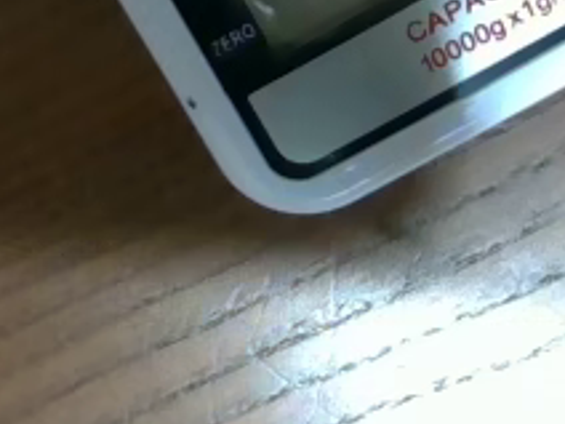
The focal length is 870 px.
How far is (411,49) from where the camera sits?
0.109 metres

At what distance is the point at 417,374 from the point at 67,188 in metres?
0.062

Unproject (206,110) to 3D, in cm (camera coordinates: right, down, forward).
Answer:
(-1.0, -1.3, 10.8)

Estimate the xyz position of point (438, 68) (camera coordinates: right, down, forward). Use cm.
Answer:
(1.9, -1.8, 11.0)

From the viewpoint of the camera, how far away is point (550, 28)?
0.362ft

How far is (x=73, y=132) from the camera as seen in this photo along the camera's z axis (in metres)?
0.126

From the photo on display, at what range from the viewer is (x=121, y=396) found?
0.139 m

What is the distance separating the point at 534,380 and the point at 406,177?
0.131 feet

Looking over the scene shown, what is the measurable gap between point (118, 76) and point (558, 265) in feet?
0.240

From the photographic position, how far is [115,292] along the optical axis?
0.134 meters

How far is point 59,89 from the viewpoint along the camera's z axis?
0.406 ft

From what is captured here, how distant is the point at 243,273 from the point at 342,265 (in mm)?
15

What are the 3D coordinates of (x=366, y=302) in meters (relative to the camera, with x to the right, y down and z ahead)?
(0.013, 0.014, 0.138)

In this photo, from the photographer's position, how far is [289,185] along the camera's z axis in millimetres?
114

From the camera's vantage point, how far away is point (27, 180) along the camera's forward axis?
12.7 cm

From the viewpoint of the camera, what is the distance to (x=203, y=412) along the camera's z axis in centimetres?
14.1
